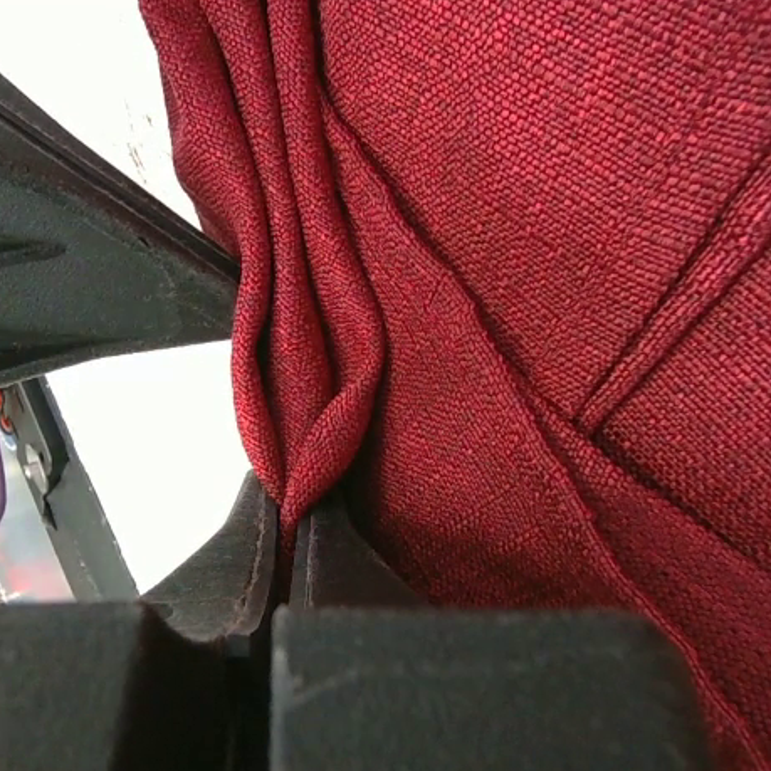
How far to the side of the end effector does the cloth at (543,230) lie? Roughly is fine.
4 cm right
